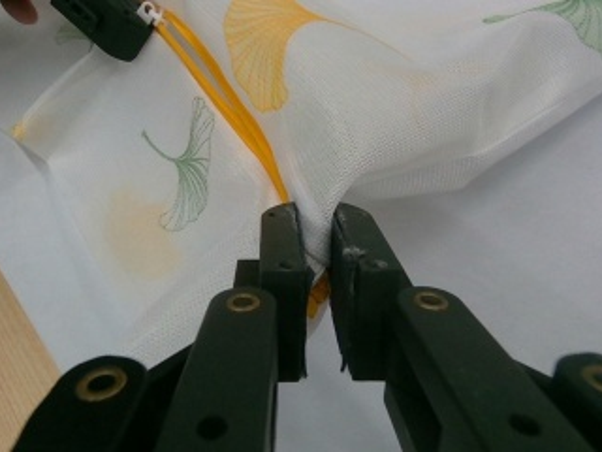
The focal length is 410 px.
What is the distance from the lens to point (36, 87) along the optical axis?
0.755 ft

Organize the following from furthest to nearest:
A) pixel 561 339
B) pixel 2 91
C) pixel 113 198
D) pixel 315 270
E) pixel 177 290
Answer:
pixel 2 91 > pixel 113 198 > pixel 177 290 > pixel 561 339 > pixel 315 270

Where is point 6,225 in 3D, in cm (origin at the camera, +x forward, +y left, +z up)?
(19.8, 14.7, 0.0)

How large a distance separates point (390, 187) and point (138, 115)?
0.133 m

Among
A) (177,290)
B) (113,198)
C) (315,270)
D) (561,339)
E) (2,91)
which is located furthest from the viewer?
(2,91)

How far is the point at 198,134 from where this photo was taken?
17.9 centimetres

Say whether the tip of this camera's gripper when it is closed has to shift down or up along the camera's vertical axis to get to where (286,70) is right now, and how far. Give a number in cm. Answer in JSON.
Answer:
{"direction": "up", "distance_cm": 5.5}

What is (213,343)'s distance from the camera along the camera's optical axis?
62 mm

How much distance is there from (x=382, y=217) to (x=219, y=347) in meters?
0.113

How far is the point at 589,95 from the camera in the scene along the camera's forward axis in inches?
6.35

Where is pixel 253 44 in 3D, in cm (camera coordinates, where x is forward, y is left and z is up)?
(14.3, 1.7, 6.4)

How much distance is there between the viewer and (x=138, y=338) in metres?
0.156

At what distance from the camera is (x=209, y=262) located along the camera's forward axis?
0.164 metres

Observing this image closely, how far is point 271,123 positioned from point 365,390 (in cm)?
9.5

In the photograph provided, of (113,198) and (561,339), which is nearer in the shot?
(561,339)

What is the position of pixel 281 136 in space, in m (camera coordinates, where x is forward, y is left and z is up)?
(0.127, 0.006, 0.028)

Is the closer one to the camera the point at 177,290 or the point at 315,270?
the point at 315,270

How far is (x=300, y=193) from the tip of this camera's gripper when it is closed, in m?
0.017

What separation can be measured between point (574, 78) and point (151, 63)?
0.181 m

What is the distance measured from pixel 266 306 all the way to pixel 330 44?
0.096 metres

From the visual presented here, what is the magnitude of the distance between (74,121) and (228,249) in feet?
0.399

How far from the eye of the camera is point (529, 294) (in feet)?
0.466

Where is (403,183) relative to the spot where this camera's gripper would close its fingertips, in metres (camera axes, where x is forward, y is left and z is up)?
(0.023, -0.028, 0.020)

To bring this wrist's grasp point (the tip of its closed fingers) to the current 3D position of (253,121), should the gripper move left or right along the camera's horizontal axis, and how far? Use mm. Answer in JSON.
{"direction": "left", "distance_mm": 23}

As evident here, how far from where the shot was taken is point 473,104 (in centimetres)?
12.7

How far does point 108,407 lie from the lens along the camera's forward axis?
52 mm

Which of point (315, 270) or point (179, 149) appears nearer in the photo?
point (315, 270)
